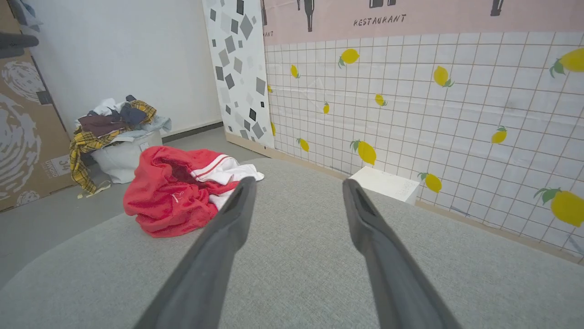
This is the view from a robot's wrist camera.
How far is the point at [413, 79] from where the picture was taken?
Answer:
71.0 centimetres
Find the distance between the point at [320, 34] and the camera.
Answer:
87.7 centimetres
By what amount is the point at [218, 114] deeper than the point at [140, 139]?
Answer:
83.6 centimetres
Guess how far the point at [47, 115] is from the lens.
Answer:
110.4 centimetres
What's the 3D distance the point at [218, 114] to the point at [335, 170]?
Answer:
139.2 centimetres
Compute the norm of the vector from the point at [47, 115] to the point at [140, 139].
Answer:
47.1 centimetres
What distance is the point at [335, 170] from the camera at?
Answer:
106.8 centimetres
